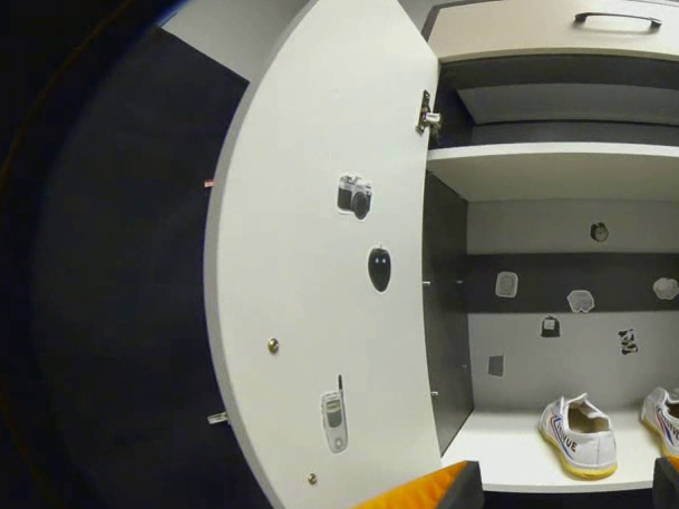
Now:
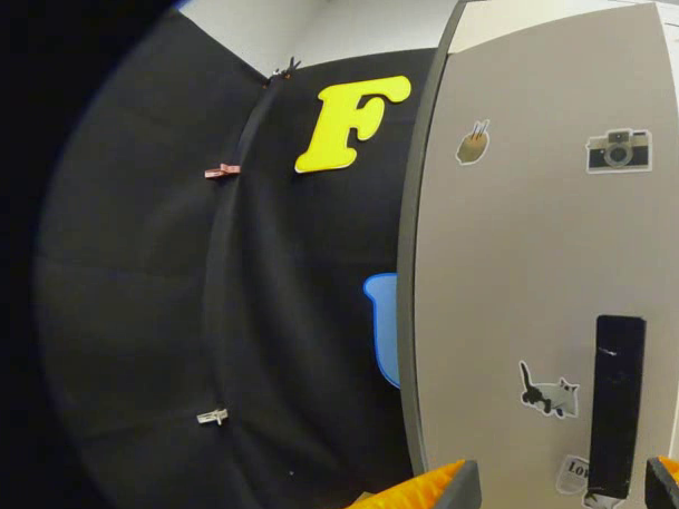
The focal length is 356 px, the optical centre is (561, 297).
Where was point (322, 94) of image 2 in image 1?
hidden
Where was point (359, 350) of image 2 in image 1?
hidden
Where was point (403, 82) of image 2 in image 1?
hidden
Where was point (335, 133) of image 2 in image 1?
hidden
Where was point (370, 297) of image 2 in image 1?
hidden
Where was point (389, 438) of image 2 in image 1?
hidden
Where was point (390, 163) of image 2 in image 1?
hidden
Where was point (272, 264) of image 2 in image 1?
hidden
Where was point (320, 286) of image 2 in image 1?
hidden
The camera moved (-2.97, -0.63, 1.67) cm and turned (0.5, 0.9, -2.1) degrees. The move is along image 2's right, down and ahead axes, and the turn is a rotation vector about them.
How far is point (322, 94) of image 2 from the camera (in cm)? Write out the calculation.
Same point in image 1: hidden, so can't triangulate
Depth by eye ≈ 69.1 cm
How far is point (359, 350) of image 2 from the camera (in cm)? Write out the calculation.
Same point in image 1: hidden, so can't triangulate
Depth by eye ≈ 73.9 cm
